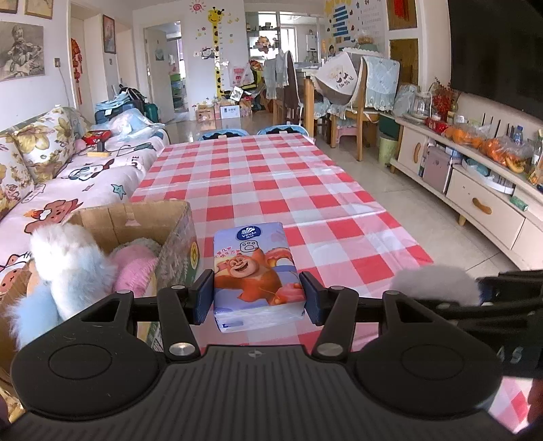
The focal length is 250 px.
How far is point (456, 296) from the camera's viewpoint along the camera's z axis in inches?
4.06

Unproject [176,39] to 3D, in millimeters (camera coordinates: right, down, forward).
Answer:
(-1582, -3347, 3718)

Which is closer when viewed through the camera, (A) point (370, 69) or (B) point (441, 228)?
(B) point (441, 228)

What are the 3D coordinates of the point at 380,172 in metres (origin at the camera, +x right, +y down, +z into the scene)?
(0.897, -0.331, 1.718)

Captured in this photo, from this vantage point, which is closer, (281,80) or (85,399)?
(85,399)

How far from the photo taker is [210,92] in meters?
3.801

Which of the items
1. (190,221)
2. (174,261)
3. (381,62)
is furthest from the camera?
(381,62)

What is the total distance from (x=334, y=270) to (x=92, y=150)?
5.264ft

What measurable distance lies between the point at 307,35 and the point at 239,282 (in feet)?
18.771

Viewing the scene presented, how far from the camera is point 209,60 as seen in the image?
3.518 meters

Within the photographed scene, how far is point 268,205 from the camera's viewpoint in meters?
0.507

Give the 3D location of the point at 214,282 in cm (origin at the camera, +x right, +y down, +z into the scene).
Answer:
(-2.5, 3.6, 13.5)

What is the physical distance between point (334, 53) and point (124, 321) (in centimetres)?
352.6

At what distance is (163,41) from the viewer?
11.998ft

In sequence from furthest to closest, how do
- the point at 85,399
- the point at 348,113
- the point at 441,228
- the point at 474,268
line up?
the point at 348,113 → the point at 441,228 → the point at 474,268 → the point at 85,399

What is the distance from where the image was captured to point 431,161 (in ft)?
4.057

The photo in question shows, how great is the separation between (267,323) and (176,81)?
5.241 m

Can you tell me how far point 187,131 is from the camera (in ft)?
11.424

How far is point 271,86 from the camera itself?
244.7 cm

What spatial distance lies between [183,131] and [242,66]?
1497 millimetres

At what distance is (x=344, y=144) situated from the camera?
2295 millimetres

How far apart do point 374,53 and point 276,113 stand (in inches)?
54.24
